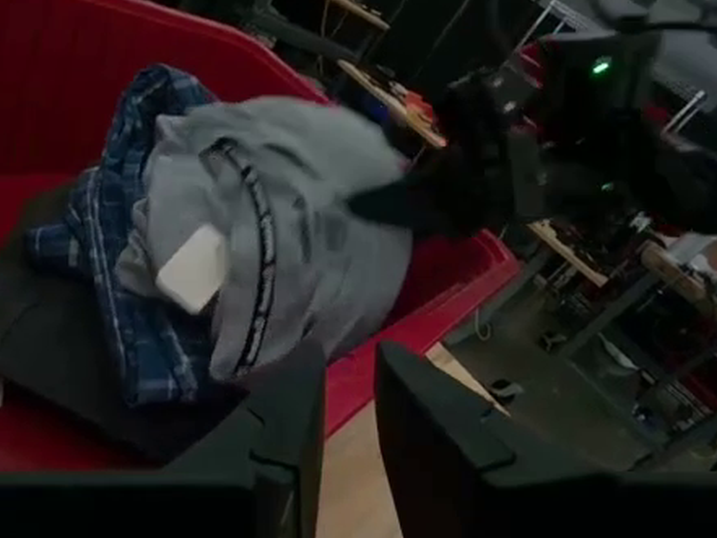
Which one is closer up, the surface at (452, 496) or the surface at (106, 46)?
the surface at (452, 496)
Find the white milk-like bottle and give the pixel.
The camera can't see the white milk-like bottle from here.
Find the blue-and-white plaid garment. Give the pixel, then the depth in inches.
(116, 254), 13.2 inches
Depth of the surface at (701, 210) minus depth of the surface at (412, 361)?
approximately 11.4 inches
Give the pixel coordinates of a dark charcoal garment.
(28, 327)
